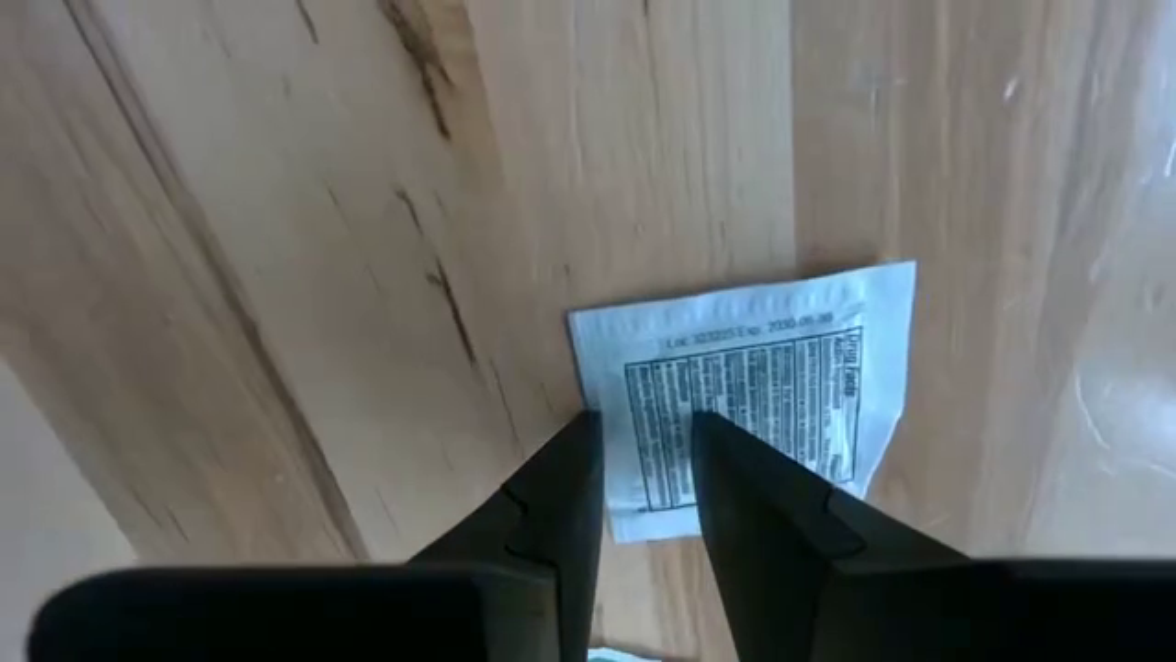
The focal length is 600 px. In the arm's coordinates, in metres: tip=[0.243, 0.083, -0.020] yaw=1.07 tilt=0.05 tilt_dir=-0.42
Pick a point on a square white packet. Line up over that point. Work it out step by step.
Square white packet: at (763, 398)
Where the gripper would land: (656, 424)
Gap right in the picture ≈ 0.020 m
Gap up in the picture ≈ 0.005 m
Picture right, in the arm's axes = (cos(yaw), sin(yaw)) = (cos(1.07), sin(1.07)) = (0.480, 0.877)
Picture up, in the arm's axes = (-sin(yaw), cos(yaw)) = (-0.877, 0.480)
Move = gap right × picture right + gap up × picture up = 0.020 × (0.480, 0.877) + 0.005 × (-0.877, 0.480) = (0.005, 0.020) m
Target = tip + move = (0.243, 0.083) + (0.005, 0.020) = (0.248, 0.103) m
Length of the move = √(0.005² + 0.020²) = 0.021 m
Lined up before moving (within 0.02 m)? 0.021 ≥ 0.02, so no
